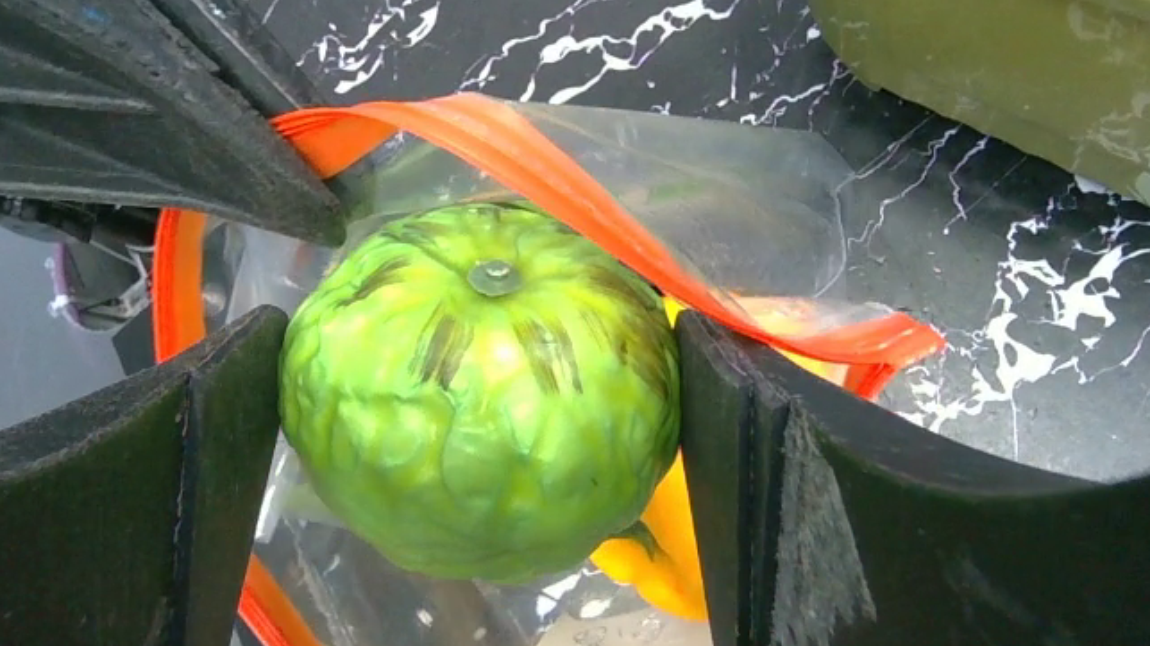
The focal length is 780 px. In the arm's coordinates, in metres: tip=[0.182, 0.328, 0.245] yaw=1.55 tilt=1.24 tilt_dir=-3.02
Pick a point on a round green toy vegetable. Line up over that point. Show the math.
Round green toy vegetable: at (480, 376)
Where the gripper would land: (483, 322)
Offset right in the picture ≈ 0.011 m
Offset up in the picture ≈ -0.015 m
Picture right, in the arm's axes = (cos(yaw), sin(yaw)) = (cos(1.55), sin(1.55)) = (0.021, 1.000)
Picture up, in the arm's axes = (-sin(yaw), cos(yaw)) = (-1.000, 0.021)
Move = offset right × picture right + offset up × picture up = 0.011 × (0.021, 1.000) + (-0.015) × (-1.000, 0.021) = (0.015, 0.011) m
Target = tip + move = (0.182, 0.328) + (0.015, 0.011) = (0.197, 0.339) m
Length of the move = √(0.015² + 0.011²) = 0.019 m
Lined up already (within 0.02 m)? 0.019 < 0.02, so yes
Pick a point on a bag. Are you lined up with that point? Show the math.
Bag: at (755, 188)
Where the gripper would land: (483, 322)
Offset right in the picture ≈ 0.043 m
Offset up in the picture ≈ 0.104 m
Picture right, in the arm's axes = (cos(yaw), sin(yaw)) = (cos(1.55), sin(1.55)) = (0.021, 1.000)
Picture up, in the arm's axes = (-sin(yaw), cos(yaw)) = (-1.000, 0.021)
Move = offset right × picture right + offset up × picture up = 0.043 × (0.021, 1.000) + 0.104 × (-1.000, 0.021) = (-0.103, 0.045) m
Target = tip + move = (0.182, 0.328) + (-0.103, 0.045) = (0.079, 0.373) m
Length of the move = √((-0.103)² + 0.045²) = 0.112 m
Lined up (within 0.02 m)? 0.112 ≥ 0.02, so no
